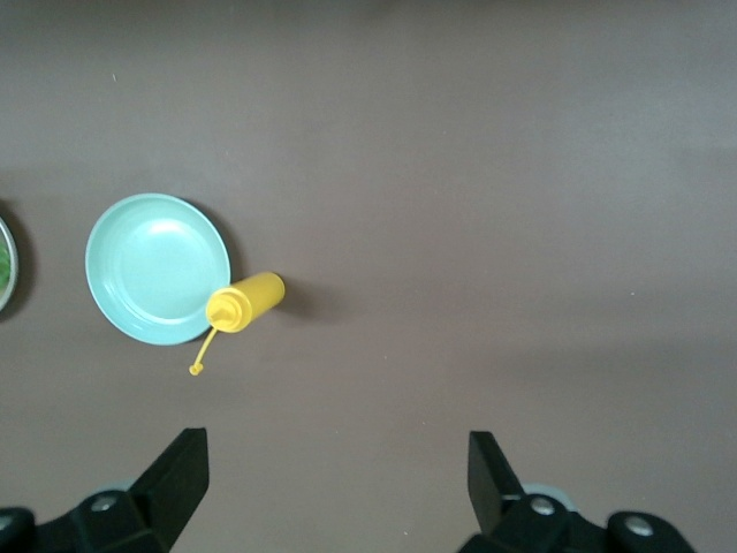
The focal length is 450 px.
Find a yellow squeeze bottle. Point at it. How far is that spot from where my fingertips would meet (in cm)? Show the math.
Where the fingertips would meet: at (342, 440), depth ≈ 16.4 cm
Yellow squeeze bottle: at (244, 302), depth ≈ 45.4 cm
Ahead = object depth − fingertip depth = 45.4 − 16.4 = 29.0 cm
Right of the fingertips ≈ -11.8 cm
Down from the fingertips ≈ -3.5 cm
Distance = √(ahead² + right² + down²) = √(29.0² + (-11.8)² + (-3.5)²) = 31.5 cm
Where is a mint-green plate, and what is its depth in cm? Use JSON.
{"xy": [157, 269], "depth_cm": 60.0}
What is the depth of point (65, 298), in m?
0.625
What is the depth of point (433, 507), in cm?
62.3
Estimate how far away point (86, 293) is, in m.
0.621
